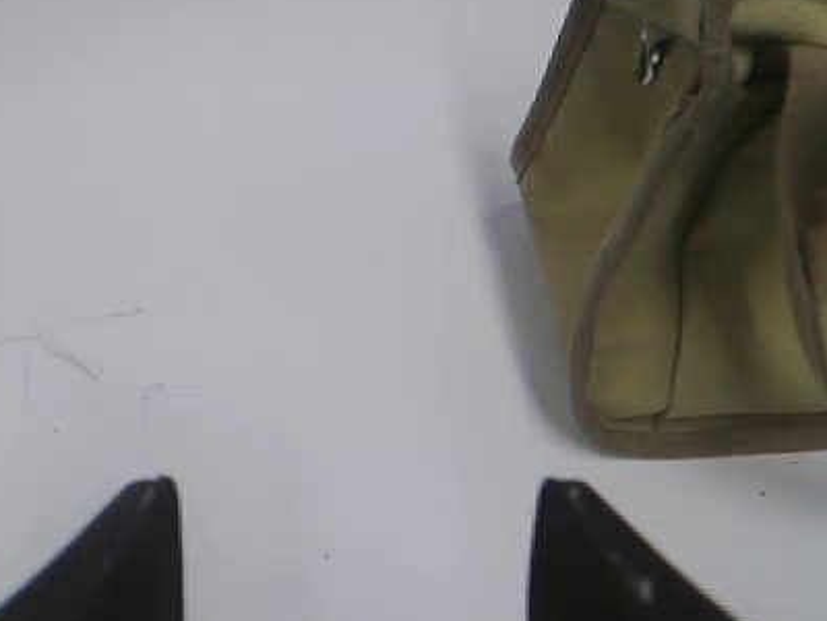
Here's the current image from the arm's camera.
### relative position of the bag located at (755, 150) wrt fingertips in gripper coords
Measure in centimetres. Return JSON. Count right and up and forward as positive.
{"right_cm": 7.6, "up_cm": 2.9, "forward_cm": 9.0}

